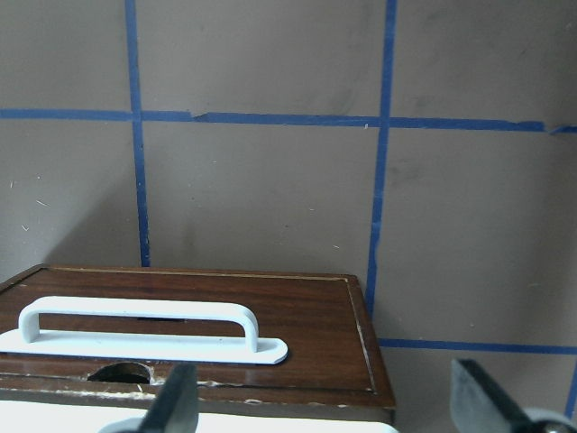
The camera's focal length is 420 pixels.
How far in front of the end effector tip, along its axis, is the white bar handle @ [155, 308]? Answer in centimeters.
12.0 centimeters
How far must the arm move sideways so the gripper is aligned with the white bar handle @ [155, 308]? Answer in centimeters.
left 10.4 centimeters
